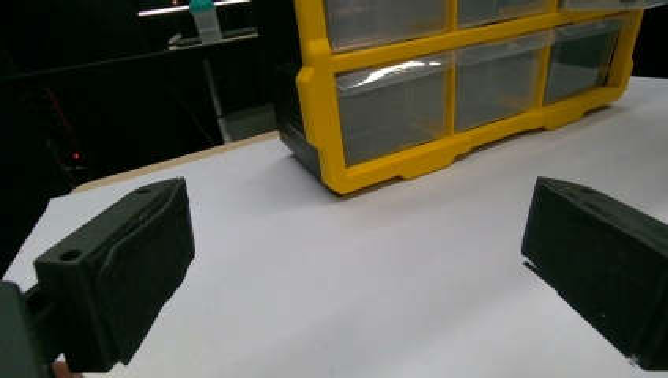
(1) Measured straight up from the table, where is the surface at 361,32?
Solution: Its height is 136 mm.
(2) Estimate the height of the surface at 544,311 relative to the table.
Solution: It's 0 mm up.
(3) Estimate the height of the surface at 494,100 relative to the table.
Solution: Its height is 52 mm.
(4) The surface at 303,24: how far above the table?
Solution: Its height is 147 mm.
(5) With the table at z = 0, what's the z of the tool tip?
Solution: I'd estimate 101 mm.
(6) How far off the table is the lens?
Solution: The camera is at 156 mm.
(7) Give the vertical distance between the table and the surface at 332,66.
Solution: It's 117 mm up.
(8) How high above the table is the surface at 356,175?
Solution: It's 23 mm up.
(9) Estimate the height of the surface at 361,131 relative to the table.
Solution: Its height is 57 mm.
